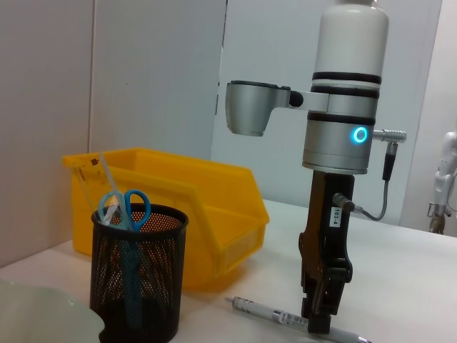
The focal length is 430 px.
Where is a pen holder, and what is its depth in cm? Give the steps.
Pixel: (137, 266)
Endpoints: (91, 273), (182, 274)
Apparent size = √((182 - 91)² + (274 - 273)²) = 91 px
Real size ≈ 7.6 cm
Depth = focal length × real size / apparent size = 430 × 7.6 / 91 = 35.9 cm
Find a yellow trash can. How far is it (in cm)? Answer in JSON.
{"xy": [218, 194], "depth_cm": 57.5}
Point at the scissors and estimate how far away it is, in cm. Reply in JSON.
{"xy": [127, 223], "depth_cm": 36.8}
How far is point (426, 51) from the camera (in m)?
0.77
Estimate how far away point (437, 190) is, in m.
2.25
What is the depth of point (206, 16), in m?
0.82
